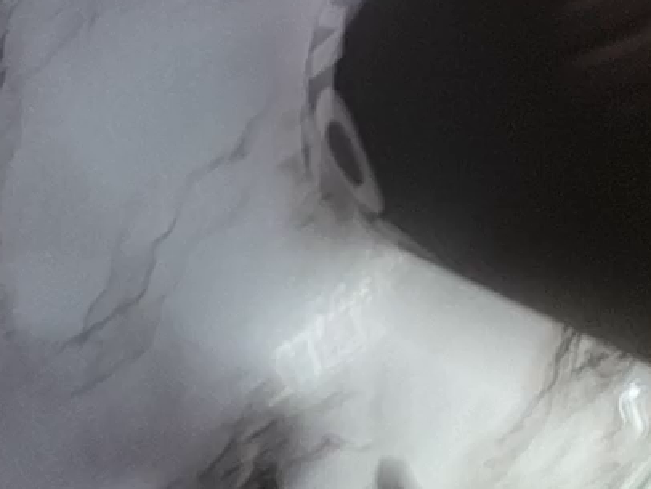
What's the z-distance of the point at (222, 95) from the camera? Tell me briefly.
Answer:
The point at (222, 95) is at a depth of 111 millimeters.
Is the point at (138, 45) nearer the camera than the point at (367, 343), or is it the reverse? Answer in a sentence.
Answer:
When the point at (138, 45) and the point at (367, 343) are compared by distance to the camera, the closer is the point at (138, 45).
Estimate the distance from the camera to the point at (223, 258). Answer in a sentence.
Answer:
In camera coordinates, the point at (223, 258) has a depth of 113 millimeters.
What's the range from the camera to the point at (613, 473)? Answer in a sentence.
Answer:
The camera is separated from the point at (613, 473) by 169 millimeters.
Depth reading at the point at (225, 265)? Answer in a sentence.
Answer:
The camera is separated from the point at (225, 265) by 113 millimeters.
